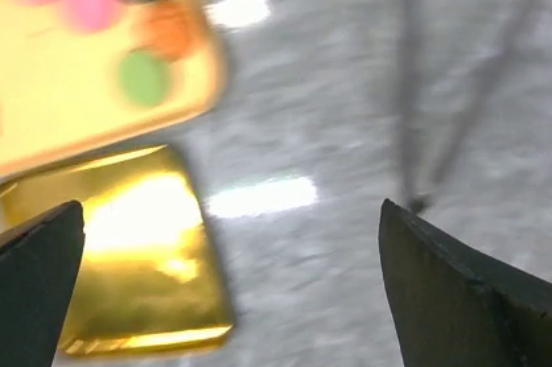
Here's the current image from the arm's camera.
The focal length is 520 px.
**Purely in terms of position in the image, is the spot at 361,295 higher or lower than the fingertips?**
Lower.

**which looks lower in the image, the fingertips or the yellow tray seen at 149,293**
The yellow tray seen at 149,293.

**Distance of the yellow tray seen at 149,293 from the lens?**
About 17.1 inches.

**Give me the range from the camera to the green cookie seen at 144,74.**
About 14.6 inches.

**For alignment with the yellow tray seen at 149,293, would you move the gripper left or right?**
Left.

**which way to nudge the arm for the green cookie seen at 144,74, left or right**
Left.

